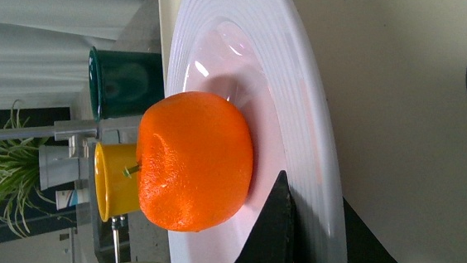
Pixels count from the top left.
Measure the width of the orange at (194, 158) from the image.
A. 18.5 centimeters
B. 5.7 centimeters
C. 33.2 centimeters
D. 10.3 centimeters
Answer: B
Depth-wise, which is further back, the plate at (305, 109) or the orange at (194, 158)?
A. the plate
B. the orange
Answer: B
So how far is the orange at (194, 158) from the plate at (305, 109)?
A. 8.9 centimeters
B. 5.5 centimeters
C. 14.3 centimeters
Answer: A
